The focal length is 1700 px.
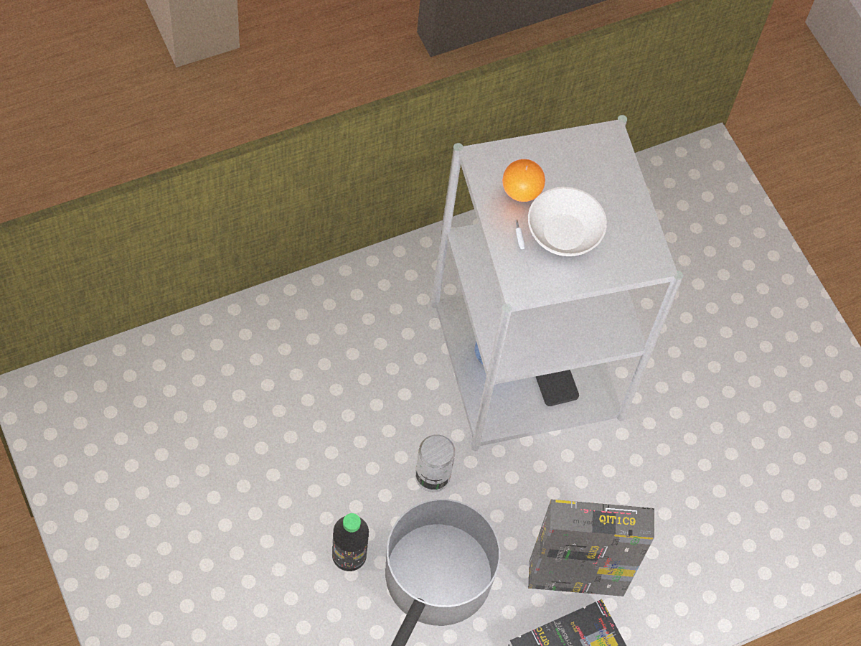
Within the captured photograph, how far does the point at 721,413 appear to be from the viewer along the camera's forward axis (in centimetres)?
325.5

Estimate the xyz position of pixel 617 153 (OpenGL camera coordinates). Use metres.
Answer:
(0.314, 0.285, -2.850)

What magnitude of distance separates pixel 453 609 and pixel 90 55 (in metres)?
2.09

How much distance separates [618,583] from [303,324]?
2.584 ft

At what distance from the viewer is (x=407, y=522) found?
9.967 ft

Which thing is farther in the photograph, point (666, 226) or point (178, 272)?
point (666, 226)

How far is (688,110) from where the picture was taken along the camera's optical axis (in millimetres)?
3462

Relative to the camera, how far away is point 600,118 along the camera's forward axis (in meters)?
3.33

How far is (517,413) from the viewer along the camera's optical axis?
126.19 inches

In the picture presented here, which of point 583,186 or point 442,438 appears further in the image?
point 442,438

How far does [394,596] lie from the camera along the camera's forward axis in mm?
3010

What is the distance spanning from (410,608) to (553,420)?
1.632 feet

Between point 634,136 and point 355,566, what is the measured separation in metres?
1.07

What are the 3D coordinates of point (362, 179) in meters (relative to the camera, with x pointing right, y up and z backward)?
(-0.126, 0.265, -3.141)

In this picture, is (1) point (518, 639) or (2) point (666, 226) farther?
(2) point (666, 226)

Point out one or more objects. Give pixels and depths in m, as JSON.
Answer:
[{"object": "plug", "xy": [519, 235], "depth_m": 2.751}, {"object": "can", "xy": [435, 463], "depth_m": 3.033}]

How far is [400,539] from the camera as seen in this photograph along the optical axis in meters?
3.08

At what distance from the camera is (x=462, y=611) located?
9.724 ft
